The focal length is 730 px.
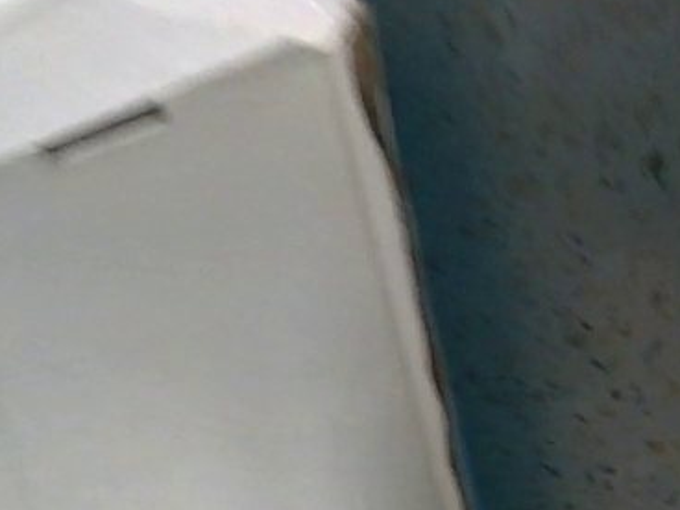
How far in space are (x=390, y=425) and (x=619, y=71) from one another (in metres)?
0.091

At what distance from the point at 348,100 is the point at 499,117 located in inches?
1.30

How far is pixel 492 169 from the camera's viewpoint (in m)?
0.151

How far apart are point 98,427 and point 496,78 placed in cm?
14.0

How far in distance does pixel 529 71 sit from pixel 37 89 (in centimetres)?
12.0

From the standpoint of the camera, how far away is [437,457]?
0.165 metres

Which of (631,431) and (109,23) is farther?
(109,23)

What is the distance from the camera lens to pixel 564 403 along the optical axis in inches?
6.02

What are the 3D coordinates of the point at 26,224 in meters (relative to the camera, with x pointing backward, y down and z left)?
(-0.198, -0.008, 0.085)

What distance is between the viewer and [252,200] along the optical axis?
172 millimetres

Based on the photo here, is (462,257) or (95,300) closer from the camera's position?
(462,257)

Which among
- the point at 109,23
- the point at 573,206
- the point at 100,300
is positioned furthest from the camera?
the point at 100,300

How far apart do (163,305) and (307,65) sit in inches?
2.78

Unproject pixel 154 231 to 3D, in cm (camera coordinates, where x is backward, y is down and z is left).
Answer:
(-18.3, -0.6, 4.7)

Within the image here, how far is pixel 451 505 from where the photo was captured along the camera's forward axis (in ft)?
0.544

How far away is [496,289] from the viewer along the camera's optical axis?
15.5 cm

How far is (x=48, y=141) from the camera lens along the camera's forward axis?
0.191 meters

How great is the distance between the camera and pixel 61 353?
201mm

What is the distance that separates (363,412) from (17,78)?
119 mm

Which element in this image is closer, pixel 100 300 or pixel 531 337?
pixel 531 337

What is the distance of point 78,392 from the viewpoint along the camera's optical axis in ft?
0.660

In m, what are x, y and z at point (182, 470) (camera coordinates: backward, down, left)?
(-0.193, 0.058, 0.043)

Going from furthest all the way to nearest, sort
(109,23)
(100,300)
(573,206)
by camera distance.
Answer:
1. (100,300)
2. (109,23)
3. (573,206)
